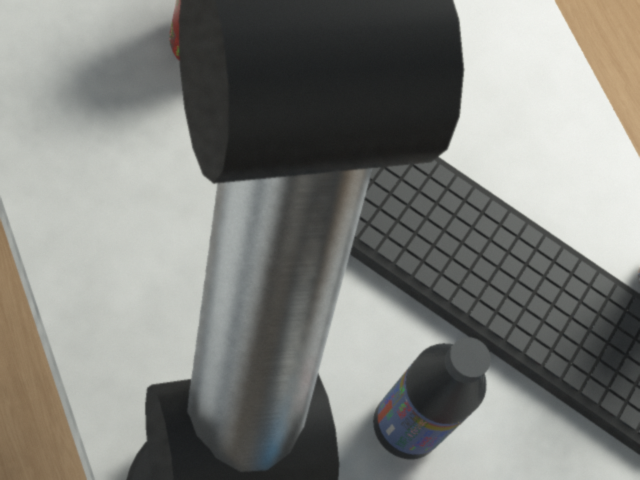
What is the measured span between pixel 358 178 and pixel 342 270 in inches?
3.20

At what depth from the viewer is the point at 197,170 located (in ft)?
3.527

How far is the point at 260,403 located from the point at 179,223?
0.369 meters

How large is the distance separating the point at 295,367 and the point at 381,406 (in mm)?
316

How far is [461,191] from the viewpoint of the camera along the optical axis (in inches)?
43.52

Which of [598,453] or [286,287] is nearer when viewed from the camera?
[286,287]

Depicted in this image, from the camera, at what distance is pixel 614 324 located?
3.551 ft

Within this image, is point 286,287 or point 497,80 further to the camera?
point 497,80

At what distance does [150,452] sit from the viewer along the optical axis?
0.828m

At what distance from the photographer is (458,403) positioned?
0.898 meters

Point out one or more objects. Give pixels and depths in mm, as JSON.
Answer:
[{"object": "keyboard", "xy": [508, 288], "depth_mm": 1073}]

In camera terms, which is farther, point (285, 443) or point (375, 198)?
point (375, 198)

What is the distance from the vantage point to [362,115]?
0.531 metres

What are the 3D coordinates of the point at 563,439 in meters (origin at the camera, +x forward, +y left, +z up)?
(1.040, -0.204, -0.167)

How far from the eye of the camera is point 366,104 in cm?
52.9

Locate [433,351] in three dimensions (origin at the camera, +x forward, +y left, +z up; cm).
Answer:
(91.2, -8.3, -8.2)

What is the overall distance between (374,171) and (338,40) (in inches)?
22.71

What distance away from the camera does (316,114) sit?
524 millimetres
